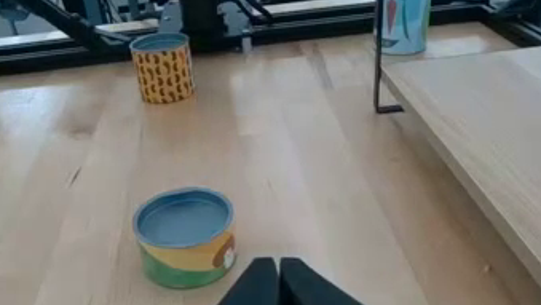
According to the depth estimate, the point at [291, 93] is 556 mm from the camera.
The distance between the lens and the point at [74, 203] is 405 mm.
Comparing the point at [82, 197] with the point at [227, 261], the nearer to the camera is the point at [227, 261].
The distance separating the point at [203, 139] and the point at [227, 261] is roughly 180 mm.
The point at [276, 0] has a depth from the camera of 2616 mm.
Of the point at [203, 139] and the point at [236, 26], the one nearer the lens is the point at [203, 139].
